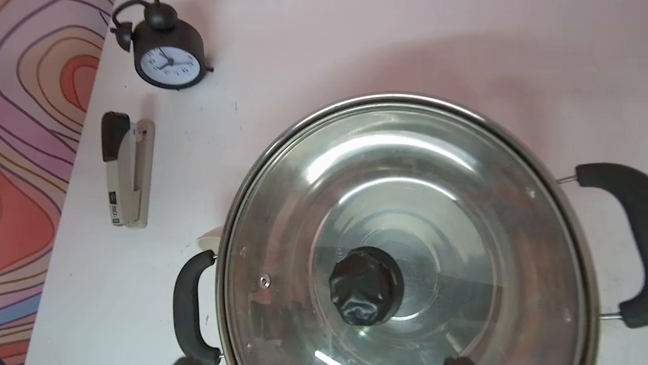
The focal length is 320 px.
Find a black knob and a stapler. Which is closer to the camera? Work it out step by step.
Black knob: at (366, 279), depth ≈ 18.7 cm
Stapler: at (128, 138), depth ≈ 46.8 cm
Compare the depths: 18.7 < 46.8
Closer: black knob
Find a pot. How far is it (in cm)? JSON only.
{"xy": [391, 229], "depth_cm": 34.6}
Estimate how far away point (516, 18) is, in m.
0.34
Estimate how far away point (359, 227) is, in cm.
35.9
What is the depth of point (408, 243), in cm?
33.8
